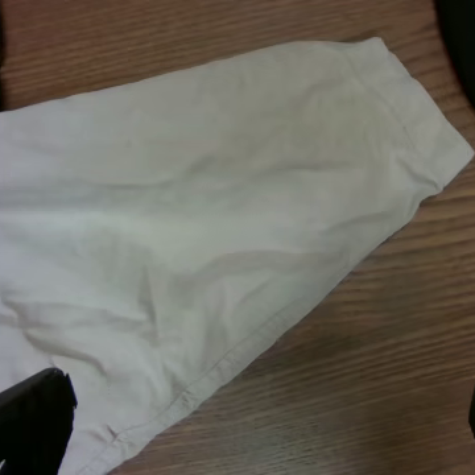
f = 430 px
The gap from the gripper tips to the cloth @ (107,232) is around 22 cm.
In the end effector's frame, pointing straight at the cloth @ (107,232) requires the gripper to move down.
